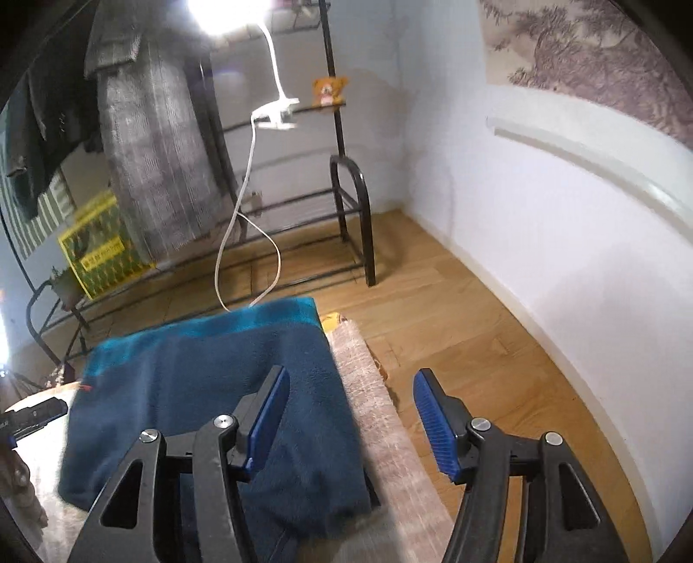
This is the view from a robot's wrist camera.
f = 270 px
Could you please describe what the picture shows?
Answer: A robot gripper's two dark fingers with blue pads are positioned in front of a folded dark blue cloth, with a black metal rack holding hanging clothes and a lit lamp behind it in a room.
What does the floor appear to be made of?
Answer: Wood or wood-look planks
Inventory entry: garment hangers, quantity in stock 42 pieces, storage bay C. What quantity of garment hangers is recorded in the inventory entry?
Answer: The recorded quantity of garment hangers is 42 pieces.
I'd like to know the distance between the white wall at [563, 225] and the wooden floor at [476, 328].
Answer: 14.6 inches
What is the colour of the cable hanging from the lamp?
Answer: White
